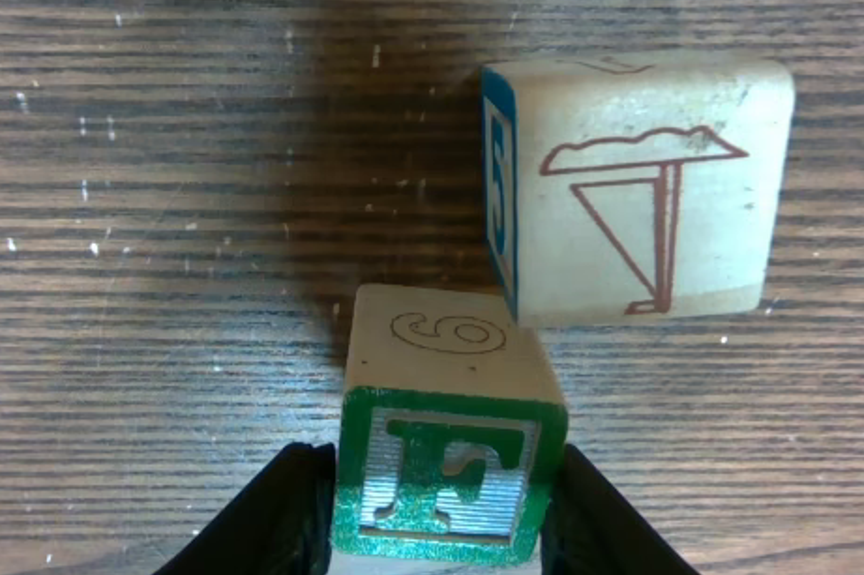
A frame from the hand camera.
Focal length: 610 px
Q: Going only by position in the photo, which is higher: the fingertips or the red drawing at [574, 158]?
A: the red drawing at [574, 158]
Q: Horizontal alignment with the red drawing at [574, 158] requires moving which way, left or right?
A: right
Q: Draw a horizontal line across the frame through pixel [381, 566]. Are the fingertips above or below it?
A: above
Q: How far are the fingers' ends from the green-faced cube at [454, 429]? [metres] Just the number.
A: 0.019
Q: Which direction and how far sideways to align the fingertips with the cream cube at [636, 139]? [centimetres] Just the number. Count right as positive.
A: +2.5
